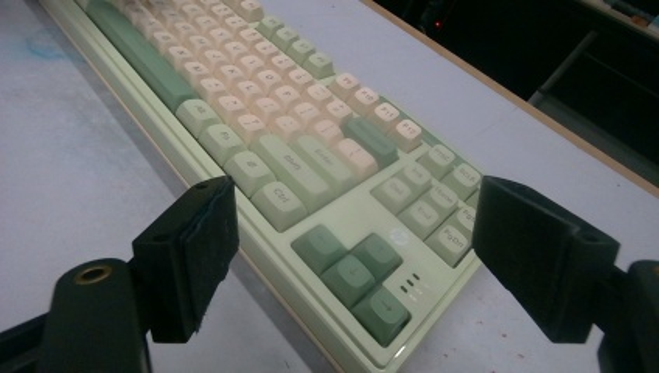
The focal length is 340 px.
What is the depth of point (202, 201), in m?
0.080
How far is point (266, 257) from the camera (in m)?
0.146
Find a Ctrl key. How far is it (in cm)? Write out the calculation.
Pixel: (277, 202)
Edges: (264, 187), (294, 223)
Apparent size = sqrt((294 - 264)^2 + (223 - 187)^2) = 47 px
Actual size ≈ 2.2 cm
Depth = focal length * actual size / apparent size = 340 * 2.2 / 47 = 15.9 cm
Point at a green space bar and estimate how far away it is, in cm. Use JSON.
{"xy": [151, 66], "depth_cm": 19.8}
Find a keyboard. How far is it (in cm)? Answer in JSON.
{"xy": [358, 193], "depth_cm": 18.2}
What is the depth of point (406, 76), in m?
0.366
